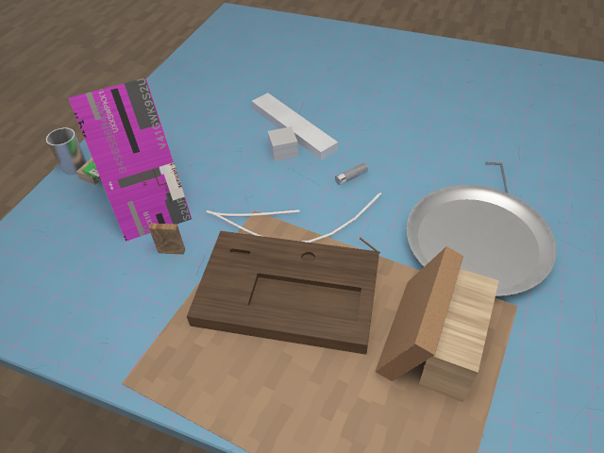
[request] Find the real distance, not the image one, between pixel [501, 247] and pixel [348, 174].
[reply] Roughly 0.23 metres
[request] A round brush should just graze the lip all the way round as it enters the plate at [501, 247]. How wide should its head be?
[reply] Roughly 0.18 metres
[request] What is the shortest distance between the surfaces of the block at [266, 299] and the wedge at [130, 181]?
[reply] Roughly 0.06 metres
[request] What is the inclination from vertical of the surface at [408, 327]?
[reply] Roughly 21 deg
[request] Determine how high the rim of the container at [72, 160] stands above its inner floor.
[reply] Roughly 0.06 metres
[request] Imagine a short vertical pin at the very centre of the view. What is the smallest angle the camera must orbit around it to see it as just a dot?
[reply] Roughly 41 deg
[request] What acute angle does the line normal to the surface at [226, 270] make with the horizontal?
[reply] Roughly 90 deg
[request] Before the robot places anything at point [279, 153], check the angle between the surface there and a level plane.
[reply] Roughly 90 deg
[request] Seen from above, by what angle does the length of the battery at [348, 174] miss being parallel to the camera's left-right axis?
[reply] Roughly 34 deg
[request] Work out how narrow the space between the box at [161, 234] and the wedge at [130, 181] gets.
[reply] Roughly 0.03 metres
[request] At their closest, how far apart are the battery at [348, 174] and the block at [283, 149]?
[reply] Roughly 0.08 metres
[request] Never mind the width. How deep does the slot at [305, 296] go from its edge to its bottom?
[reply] Roughly 0.01 metres
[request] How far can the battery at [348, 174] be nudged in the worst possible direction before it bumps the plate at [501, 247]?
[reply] Roughly 0.10 metres
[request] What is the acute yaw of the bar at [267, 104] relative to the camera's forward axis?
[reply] Roughly 38 deg
